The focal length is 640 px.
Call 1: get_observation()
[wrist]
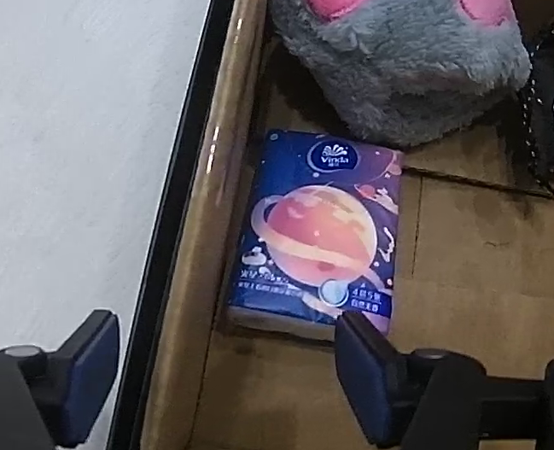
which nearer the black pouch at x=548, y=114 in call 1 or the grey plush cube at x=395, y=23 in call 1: the grey plush cube
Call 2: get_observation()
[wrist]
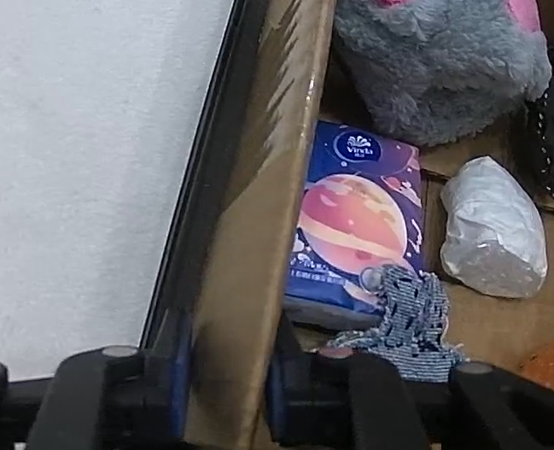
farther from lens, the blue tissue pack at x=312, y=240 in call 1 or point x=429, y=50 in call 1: the blue tissue pack at x=312, y=240 in call 1
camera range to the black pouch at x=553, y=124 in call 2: 22.2 centimeters
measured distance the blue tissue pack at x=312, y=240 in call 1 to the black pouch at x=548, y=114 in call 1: 9.9 centimeters
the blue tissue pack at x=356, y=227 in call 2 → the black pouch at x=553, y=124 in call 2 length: 9.2 centimeters
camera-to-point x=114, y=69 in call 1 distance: 24.7 centimeters
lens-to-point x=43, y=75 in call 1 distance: 24.4 centimeters
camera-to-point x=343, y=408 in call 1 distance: 21.3 centimeters
